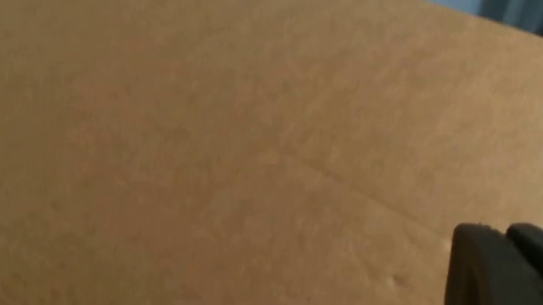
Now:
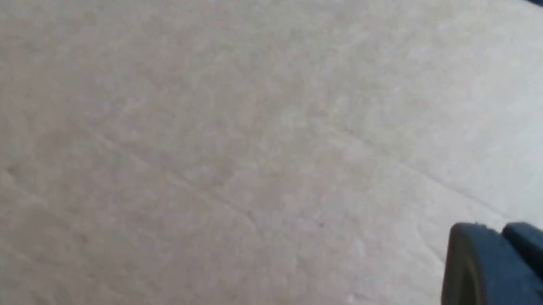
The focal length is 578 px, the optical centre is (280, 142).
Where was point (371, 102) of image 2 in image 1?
[338, 139]
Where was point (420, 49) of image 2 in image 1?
[397, 88]
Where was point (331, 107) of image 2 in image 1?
[303, 145]
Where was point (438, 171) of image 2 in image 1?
[384, 195]
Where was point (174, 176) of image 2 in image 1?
[165, 206]
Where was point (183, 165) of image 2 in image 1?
[174, 197]
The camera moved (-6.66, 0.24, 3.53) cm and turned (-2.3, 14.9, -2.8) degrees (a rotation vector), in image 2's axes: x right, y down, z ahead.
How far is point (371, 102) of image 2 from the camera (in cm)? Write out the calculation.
In image 1: (338, 139)
Lens distortion: small
Without the rotation = (338, 139) rotated by (2.3, -14.9, 2.8) degrees = (187, 115)
Parallax in x = 187 - 371 = -184 px
Pixels from centre = 187 - 280 = -93 px
Depth = (focal length * move right - pixels from centre * move ahead) / parallax = (578 * (-6.66) - (-93) * 3.53) / (-184) = (-3849.48 - (-328.29)) / (-184) = -3521.19 / (-184) = 19.1 cm
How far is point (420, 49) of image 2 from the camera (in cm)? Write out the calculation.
In image 1: (397, 88)
Lens distortion: small
Without the rotation = (397, 88) rotated by (2.3, -14.9, 2.8) degrees = (248, 68)
Parallax in x = 248 - 420 = -172 px
Pixels from centre = 248 - 280 = -32 px
Depth = (focal length * move right - pixels from centre * move ahead) / parallax = (578 * (-6.66) - (-32) * 3.53) / (-172) = (-3849.48 - (-112.96)) / (-172) = -3736.52 / (-172) = 21.7 cm
